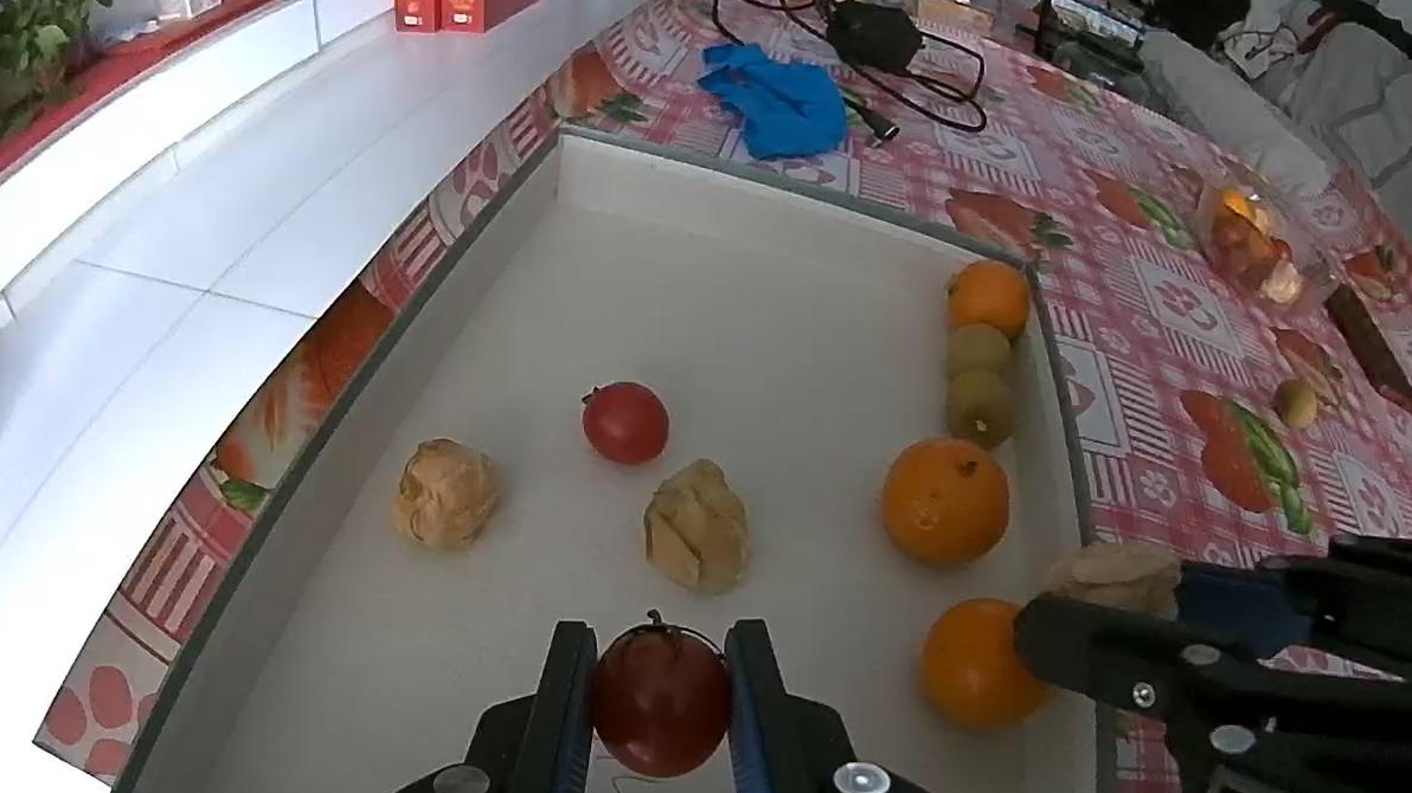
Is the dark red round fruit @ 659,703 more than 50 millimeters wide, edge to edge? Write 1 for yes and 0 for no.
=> 0
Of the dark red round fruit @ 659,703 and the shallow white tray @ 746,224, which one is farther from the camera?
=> The shallow white tray is more distant.
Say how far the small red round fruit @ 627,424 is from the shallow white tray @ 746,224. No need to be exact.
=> Looks like 134 millimeters.
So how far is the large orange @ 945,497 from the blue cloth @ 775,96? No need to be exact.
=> Just about 312 millimeters.
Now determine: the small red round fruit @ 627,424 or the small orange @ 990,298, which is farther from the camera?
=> The small orange is further away.
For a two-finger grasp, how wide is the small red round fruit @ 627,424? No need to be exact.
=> I'd put it at 25 millimeters.
